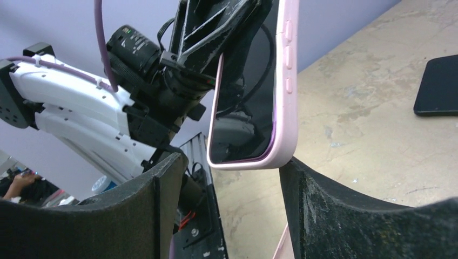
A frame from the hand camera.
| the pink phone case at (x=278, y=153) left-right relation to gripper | right |
